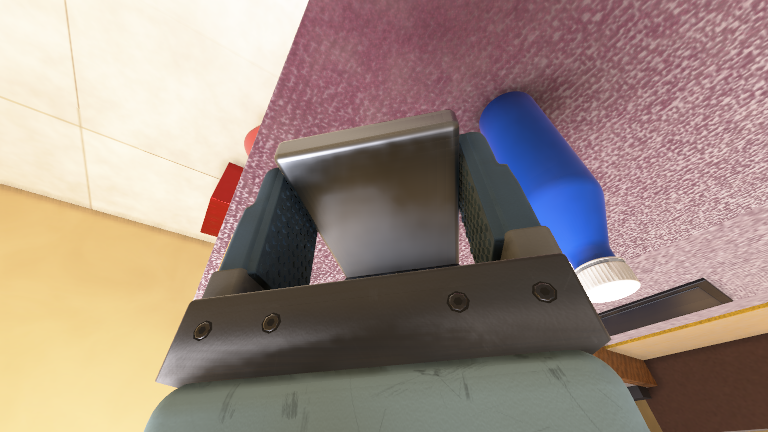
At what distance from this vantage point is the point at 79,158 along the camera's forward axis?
1207mm

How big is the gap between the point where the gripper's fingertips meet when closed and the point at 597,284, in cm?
15.6

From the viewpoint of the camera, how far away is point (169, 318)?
1.364m

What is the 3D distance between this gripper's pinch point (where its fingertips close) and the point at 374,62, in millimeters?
203

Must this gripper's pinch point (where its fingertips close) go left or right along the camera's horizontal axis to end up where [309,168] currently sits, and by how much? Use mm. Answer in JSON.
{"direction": "left", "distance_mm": 26}

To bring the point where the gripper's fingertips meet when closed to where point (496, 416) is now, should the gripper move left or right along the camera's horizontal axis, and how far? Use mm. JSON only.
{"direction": "right", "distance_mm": 21}

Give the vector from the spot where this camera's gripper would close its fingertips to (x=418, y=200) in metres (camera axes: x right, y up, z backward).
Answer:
(0.018, -0.008, 0.006)

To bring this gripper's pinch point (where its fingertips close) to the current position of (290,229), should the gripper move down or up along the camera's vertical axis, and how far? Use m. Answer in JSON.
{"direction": "down", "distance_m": 0.020}

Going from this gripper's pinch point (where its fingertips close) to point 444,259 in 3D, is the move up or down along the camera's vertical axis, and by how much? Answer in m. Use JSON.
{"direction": "down", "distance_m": 0.040}

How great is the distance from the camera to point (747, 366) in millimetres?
1447

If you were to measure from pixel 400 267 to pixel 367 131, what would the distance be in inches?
3.50

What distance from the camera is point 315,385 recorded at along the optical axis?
0.056 meters

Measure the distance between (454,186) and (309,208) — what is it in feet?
0.209

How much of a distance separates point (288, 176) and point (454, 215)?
0.075 meters

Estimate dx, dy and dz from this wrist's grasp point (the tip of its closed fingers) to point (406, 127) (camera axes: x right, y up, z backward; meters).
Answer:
(0.011, 0.016, 0.030)

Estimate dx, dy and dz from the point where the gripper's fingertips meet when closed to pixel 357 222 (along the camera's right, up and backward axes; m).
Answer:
(-0.010, -0.018, -0.004)

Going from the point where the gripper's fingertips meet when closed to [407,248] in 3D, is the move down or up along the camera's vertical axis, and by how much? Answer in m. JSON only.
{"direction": "down", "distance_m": 0.032}

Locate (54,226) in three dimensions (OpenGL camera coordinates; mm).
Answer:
(-1530, -49, -1316)

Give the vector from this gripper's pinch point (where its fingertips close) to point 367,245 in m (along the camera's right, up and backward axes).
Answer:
(-0.006, -0.030, -0.018)

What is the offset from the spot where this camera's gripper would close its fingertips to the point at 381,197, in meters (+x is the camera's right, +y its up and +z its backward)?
(0.001, -0.007, 0.008)
